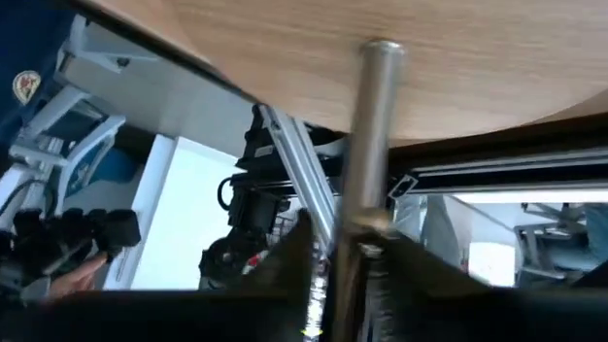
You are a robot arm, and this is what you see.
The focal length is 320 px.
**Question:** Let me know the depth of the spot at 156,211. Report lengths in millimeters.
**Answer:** 1930 millimeters.

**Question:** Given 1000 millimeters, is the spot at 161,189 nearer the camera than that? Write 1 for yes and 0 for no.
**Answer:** 0

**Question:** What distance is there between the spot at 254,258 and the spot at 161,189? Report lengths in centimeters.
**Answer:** 172.8 centimeters.

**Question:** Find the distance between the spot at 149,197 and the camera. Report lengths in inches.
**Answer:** 75.8 inches.

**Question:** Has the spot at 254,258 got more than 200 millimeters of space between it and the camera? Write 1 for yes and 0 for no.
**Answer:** 1

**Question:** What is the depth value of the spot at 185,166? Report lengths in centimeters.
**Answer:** 202.9 centimeters.

